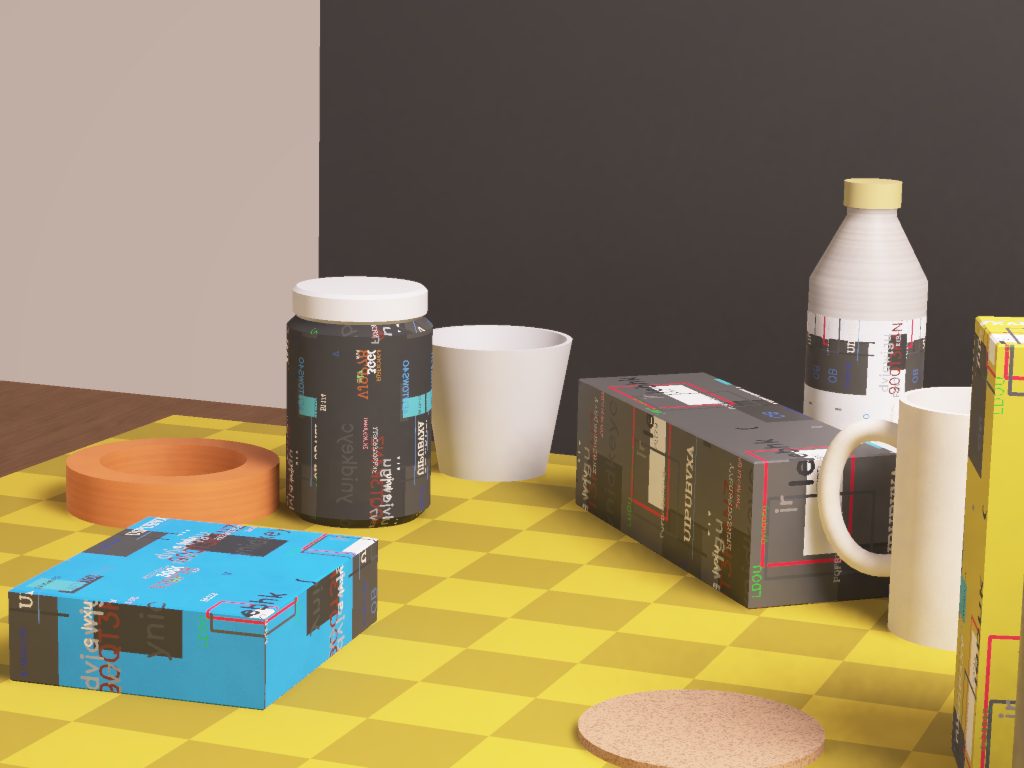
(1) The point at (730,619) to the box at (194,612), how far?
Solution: 258 millimeters.
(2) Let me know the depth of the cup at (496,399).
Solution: 1292 millimeters.
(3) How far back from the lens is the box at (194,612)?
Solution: 919 millimeters.
